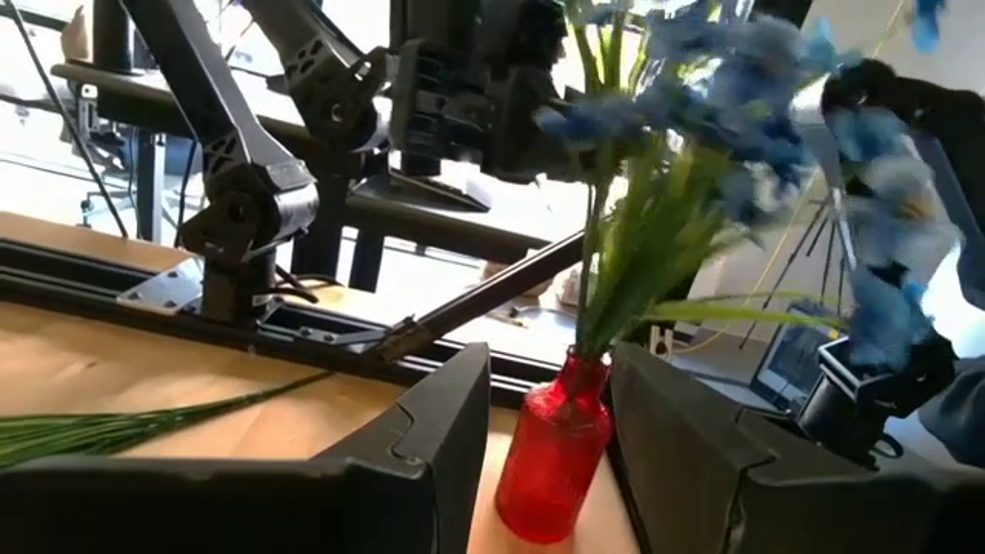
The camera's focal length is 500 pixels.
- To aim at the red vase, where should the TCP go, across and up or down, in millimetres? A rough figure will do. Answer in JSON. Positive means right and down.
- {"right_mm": 21, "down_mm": 139}
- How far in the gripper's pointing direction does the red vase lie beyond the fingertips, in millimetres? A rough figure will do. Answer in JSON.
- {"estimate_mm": 144}
